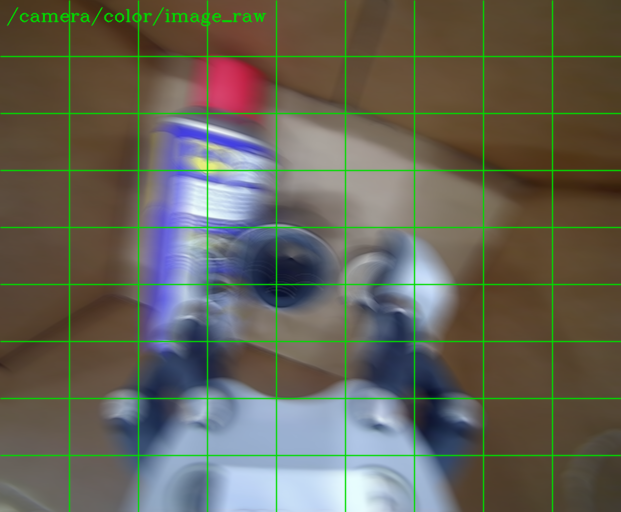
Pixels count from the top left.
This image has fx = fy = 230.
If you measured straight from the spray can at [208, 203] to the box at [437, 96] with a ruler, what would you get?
Roughly 124 mm.
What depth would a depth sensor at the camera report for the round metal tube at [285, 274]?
Roughly 159 mm.
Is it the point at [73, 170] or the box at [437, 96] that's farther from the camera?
The point at [73, 170].
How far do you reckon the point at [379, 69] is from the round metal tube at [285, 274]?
Roughly 125 mm.
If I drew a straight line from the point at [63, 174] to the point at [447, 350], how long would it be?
Roughly 294 mm.
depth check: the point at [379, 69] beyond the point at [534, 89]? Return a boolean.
True
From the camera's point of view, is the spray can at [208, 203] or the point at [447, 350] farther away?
The point at [447, 350].
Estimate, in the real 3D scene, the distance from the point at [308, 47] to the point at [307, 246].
Roughly 95 mm.
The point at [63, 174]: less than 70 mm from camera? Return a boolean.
False
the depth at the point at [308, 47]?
Roughly 104 mm.
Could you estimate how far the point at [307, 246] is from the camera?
Roughly 121 mm.
